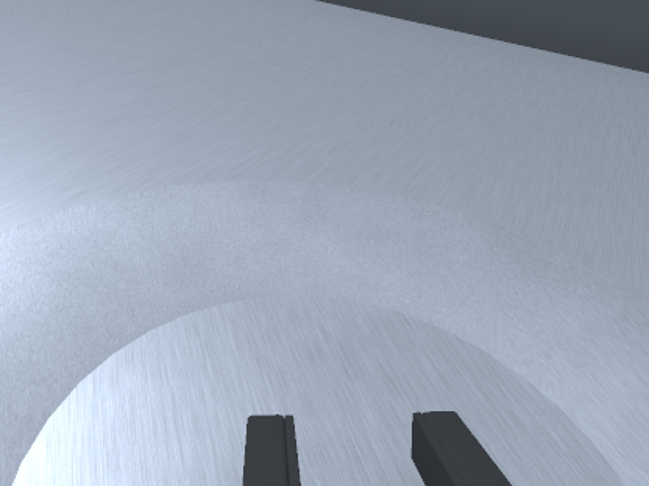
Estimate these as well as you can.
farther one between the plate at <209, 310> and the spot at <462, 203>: spot at <462, 203>
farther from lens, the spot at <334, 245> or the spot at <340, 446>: spot at <334, 245>
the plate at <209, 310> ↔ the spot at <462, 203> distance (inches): 5.4
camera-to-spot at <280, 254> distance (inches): 7.2
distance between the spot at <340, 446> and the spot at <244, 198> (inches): 3.8
